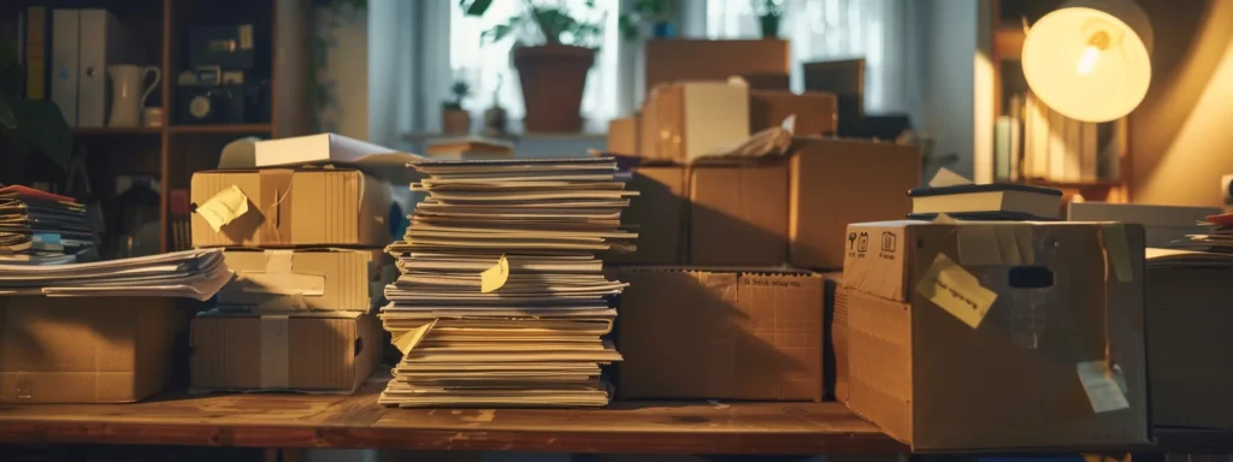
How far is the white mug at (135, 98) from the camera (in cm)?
233.4
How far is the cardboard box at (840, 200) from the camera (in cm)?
157.4
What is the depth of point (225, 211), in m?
1.411
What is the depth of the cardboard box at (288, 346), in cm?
139.5
